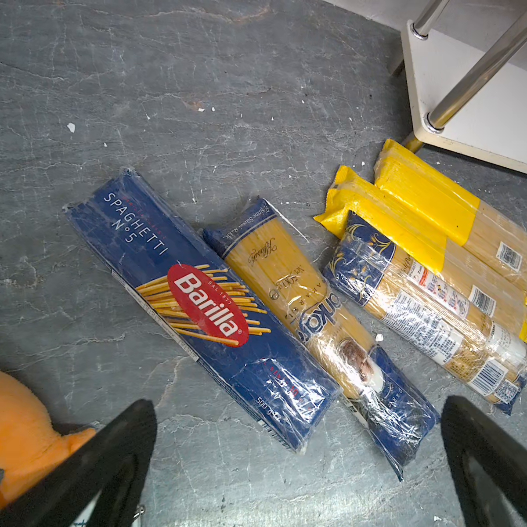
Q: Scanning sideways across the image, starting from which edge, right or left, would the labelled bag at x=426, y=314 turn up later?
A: Left
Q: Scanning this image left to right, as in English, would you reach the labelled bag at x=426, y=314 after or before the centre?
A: After
